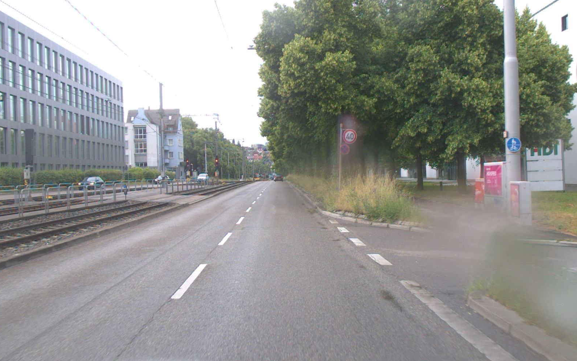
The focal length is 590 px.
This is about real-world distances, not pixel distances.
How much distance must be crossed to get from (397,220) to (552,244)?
514cm

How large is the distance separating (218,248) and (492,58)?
21798 millimetres

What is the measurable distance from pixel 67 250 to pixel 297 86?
55.2 ft

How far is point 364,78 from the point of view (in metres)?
30.9

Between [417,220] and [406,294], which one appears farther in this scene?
[417,220]

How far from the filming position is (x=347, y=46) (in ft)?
95.0

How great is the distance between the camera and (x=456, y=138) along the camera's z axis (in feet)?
90.1

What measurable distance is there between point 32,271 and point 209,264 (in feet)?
9.40

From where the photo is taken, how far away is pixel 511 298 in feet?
21.7

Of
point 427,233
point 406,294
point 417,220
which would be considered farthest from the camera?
point 417,220

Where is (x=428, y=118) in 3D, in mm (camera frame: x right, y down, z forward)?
(6850, -2868, 28709)

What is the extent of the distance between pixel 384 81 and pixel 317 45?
4.06 meters

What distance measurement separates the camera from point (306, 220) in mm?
20419

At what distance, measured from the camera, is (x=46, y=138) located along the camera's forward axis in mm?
72808

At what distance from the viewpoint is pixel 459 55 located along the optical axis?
93.8 feet

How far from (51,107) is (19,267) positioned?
70.9 m

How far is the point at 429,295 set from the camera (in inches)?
300

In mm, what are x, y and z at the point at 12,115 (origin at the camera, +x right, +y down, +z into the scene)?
(-29726, -6652, 63427)

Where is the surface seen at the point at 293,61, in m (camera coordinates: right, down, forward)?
(0.22, -5.28, 27.21)

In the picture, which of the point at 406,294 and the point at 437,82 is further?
the point at 437,82

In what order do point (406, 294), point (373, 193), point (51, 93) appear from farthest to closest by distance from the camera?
point (51, 93) → point (373, 193) → point (406, 294)

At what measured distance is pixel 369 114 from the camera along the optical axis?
1347 inches

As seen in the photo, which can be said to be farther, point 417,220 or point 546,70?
point 546,70
